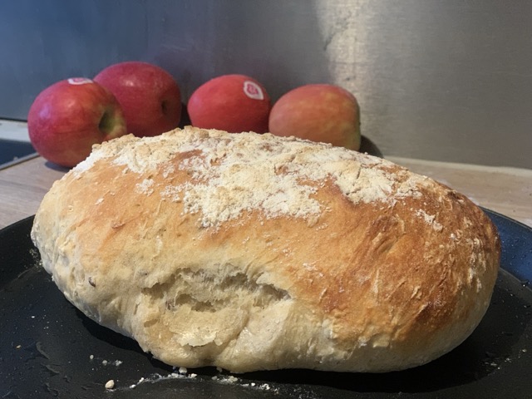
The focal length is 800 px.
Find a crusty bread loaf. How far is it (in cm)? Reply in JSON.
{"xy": [268, 253], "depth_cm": 37.8}
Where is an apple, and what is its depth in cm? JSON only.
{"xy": [73, 120], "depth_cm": 61.9}
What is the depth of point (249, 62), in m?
0.710
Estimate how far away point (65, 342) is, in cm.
40.0
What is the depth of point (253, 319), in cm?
38.7
